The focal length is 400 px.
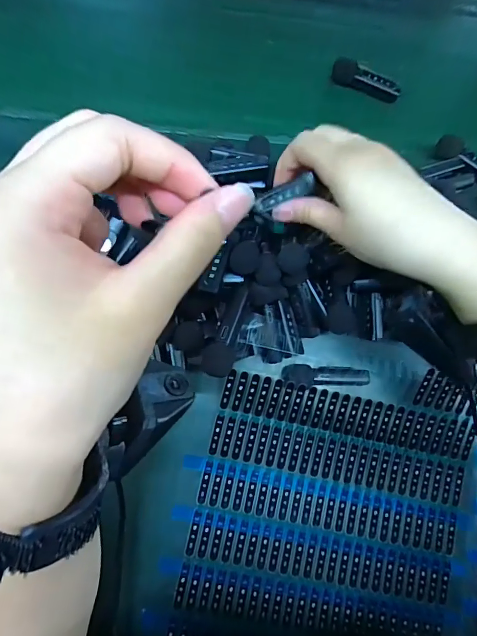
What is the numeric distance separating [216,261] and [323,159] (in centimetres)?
9.8

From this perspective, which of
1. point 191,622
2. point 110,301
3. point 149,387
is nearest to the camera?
point 110,301

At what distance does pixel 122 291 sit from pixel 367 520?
0.29 metres

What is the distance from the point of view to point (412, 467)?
319mm

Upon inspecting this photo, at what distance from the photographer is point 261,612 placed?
296mm

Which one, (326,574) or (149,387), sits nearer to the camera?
(149,387)

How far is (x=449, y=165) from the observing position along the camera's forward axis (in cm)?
34.6

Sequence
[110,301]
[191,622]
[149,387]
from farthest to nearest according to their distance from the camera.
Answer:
[191,622] > [149,387] > [110,301]

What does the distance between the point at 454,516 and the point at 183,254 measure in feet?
1.07

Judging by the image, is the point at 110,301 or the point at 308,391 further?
the point at 308,391

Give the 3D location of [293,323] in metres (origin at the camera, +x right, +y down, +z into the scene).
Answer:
(0.043, 0.005, 0.315)

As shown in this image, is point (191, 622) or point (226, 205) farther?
point (191, 622)

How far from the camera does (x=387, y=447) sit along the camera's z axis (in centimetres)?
31.7

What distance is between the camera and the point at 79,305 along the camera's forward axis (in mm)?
99

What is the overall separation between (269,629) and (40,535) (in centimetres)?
24.1

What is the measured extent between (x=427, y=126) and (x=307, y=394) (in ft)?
2.60

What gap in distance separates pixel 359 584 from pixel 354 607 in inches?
0.66

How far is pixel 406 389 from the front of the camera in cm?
31.0

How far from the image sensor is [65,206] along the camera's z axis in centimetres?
10.2

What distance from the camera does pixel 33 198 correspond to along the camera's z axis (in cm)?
9.5

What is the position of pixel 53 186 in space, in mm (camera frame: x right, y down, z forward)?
(-45, -32, 98)

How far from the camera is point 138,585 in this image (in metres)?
0.29

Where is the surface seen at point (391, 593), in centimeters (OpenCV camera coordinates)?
(11.6, 20.9, 30.6)
